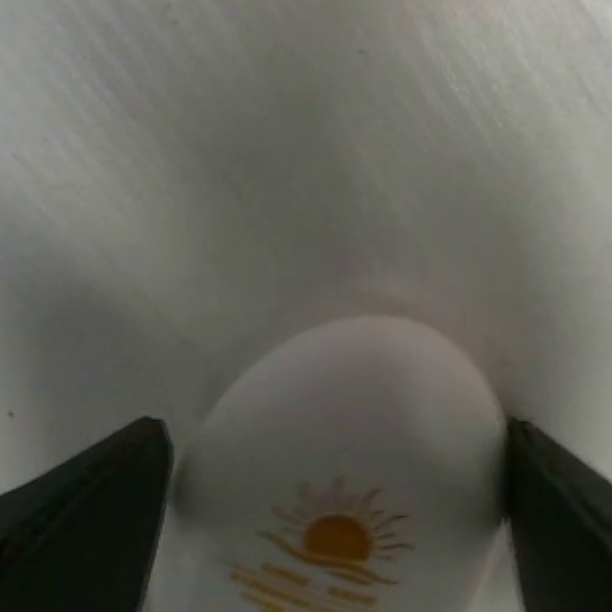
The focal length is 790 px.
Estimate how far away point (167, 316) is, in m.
0.143
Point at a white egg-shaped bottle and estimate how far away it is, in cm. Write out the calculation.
Location: (330, 536)
Endpoints: (184, 458), (469, 601)
Size in the image = sqrt((469 - 184)^2 + (601 - 458)^2) = 319 px
Actual size ≈ 5.8 cm
Distance = focal length * actual size / size in the image = 790 * 5.8 / 319 = 14.4 cm
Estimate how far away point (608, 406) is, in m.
0.142
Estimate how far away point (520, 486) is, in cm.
13.4
